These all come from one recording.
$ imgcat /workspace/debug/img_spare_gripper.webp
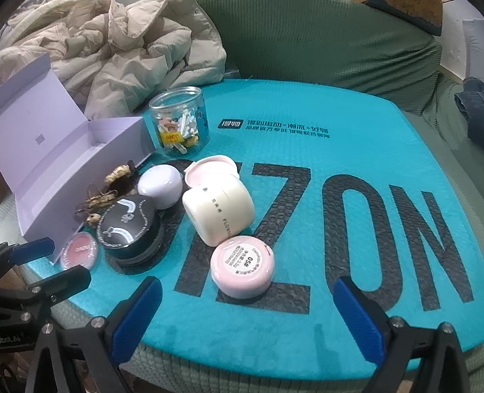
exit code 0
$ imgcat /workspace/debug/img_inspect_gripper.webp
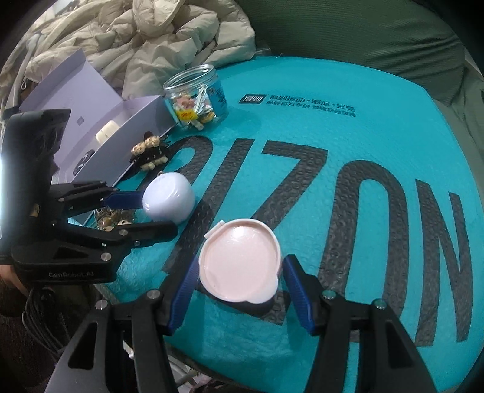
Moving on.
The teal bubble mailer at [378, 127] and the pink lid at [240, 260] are 25.8 centimetres apart.
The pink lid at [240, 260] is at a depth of 12.7 centimetres.
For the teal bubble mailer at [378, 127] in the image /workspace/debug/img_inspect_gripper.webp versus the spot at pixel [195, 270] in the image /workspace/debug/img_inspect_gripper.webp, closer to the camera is the spot at pixel [195, 270] in the image /workspace/debug/img_inspect_gripper.webp.
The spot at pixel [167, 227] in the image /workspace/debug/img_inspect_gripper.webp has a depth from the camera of 14.4 centimetres.
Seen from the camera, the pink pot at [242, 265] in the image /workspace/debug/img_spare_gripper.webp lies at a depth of 15.2 centimetres.
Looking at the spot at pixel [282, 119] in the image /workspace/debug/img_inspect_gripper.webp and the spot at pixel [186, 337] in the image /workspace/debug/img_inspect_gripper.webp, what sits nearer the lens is the spot at pixel [186, 337] in the image /workspace/debug/img_inspect_gripper.webp.
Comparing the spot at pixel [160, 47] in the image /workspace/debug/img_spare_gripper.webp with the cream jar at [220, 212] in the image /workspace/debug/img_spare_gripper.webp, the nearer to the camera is the cream jar at [220, 212] in the image /workspace/debug/img_spare_gripper.webp.
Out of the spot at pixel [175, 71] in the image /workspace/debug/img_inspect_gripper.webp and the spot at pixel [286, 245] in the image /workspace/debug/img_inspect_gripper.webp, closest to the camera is the spot at pixel [286, 245] in the image /workspace/debug/img_inspect_gripper.webp.
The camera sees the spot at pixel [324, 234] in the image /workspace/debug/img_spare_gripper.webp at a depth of 19.1 centimetres.
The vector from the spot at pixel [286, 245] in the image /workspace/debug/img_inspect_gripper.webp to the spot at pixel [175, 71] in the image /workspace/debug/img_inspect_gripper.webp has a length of 50.8 centimetres.
